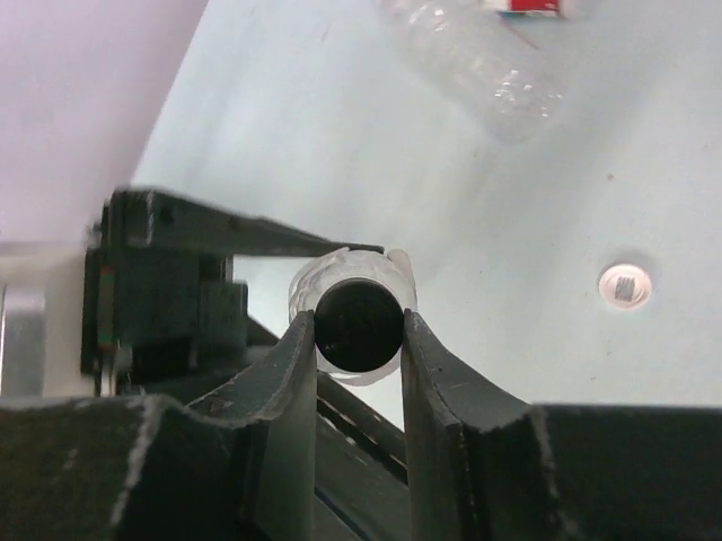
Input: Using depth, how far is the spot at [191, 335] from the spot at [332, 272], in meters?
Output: 0.075 meters
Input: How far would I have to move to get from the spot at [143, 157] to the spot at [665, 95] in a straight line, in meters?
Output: 0.640 meters
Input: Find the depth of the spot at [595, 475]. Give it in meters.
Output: 0.031 meters
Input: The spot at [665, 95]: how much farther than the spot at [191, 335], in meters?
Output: 0.100 meters
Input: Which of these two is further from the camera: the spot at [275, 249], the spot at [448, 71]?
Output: the spot at [448, 71]
